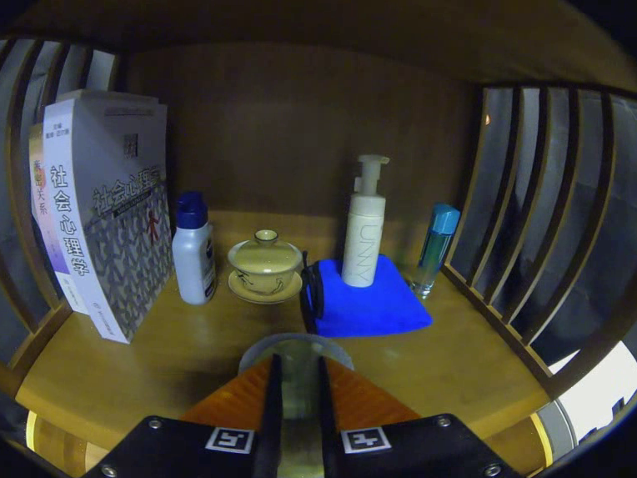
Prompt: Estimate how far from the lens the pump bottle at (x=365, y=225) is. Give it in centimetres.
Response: 30.9 centimetres

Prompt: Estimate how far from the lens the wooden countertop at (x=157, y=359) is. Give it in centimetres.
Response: 19.6 centimetres

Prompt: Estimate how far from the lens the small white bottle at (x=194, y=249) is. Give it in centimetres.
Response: 24.5 centimetres

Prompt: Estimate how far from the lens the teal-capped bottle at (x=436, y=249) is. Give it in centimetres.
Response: 32.7 centimetres

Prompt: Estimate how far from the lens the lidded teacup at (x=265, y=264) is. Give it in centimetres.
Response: 27.3 centimetres

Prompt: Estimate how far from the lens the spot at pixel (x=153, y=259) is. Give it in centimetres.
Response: 27.3 centimetres

